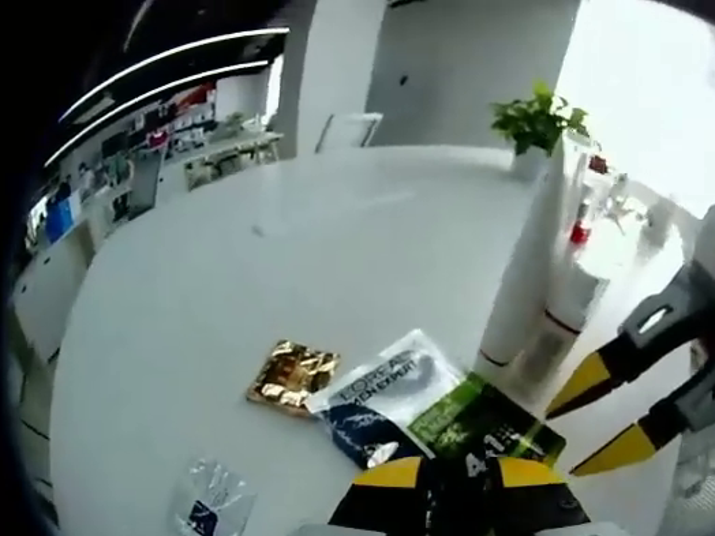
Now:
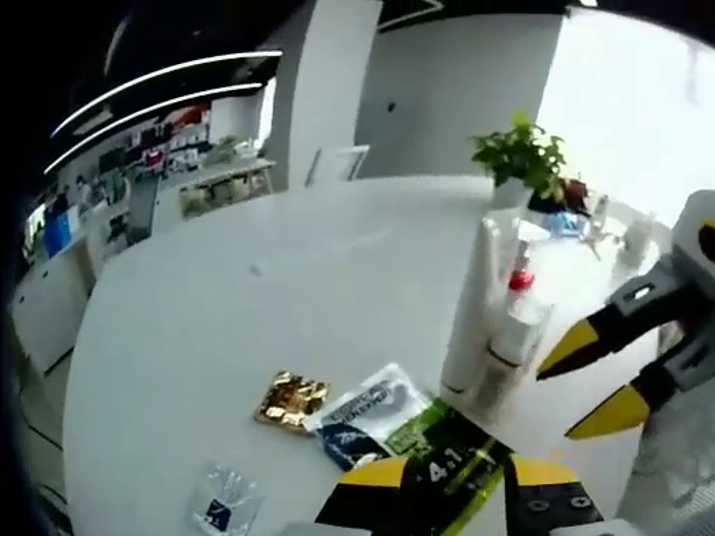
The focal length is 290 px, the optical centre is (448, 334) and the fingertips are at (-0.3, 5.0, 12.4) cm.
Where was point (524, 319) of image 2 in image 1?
[595, 272]
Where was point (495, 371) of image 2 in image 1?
[552, 338]
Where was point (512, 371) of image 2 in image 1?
[571, 339]
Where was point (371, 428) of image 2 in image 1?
[391, 409]
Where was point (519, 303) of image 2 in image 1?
[582, 256]
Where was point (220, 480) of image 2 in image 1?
[205, 475]
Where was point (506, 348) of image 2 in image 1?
[566, 310]
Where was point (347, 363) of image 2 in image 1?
[360, 331]
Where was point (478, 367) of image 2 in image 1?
[527, 335]
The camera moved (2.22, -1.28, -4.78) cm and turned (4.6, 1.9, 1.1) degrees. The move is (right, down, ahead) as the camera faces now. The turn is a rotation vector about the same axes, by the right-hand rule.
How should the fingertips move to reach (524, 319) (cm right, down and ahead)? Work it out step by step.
Match in image 1: (595, 272)
Lens distortion: too large to triangulate
Depth by eye ≈ 20.1 cm
Right of the camera = (x − centre x) × depth / focal length = (524 − 448) × 20.1 / 290 = 5.3 cm
Down from the camera = (y − centre y) × depth / focal length = (319 − 334) × 20.1 / 290 = -1.0 cm
From the fingertips = (right, down, depth) − fingertips = (5.3, -1.0, 20.1) − (-0.3, 5.0, 12.4) = (5.6, -6.0, 7.7) cm
Between the fingers? no
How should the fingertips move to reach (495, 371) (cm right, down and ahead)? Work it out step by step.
Match in image 1: (552, 338)
Lens distortion: small
Corrected for the turn = (552, 338) rotated by (-4.6, -1.9, -1.1) degrees = (542, 359)
Shift in x = 542 − 495 = 47 px
Pixels from centre = 542 − 448 = 94 px
Depth = (focal length × move right − pixels from centre × move ahead) / shift = (290 × 2.22 − 94 × (-4.78)) / 47 = (643.8 − (-449.32)) / 47 = 1093.12 / 47 = 23.3 cm
Right of the camera ≈ 3.9 cm
Down from the camera ≈ 3.1 cm
From the fingertips = (right, down, depth) − fingertips = (3.9, 3.1, 23.3) − (-0.3, 5.0, 12.4) = (4.2, -1.9, 10.9) cm
Between the fingers? no
